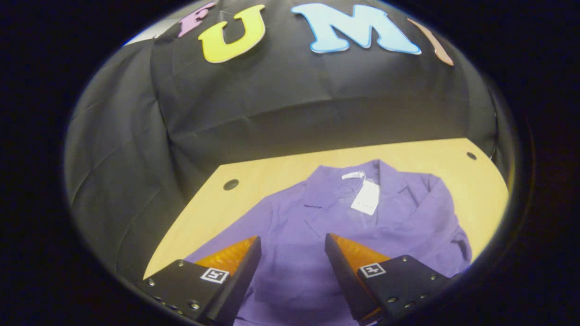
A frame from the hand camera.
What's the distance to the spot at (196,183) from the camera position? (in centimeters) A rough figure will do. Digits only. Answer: 70
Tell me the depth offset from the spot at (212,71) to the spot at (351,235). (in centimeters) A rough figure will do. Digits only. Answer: -20
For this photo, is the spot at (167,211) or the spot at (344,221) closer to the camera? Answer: spot at (344,221)
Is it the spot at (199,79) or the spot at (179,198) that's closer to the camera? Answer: spot at (199,79)
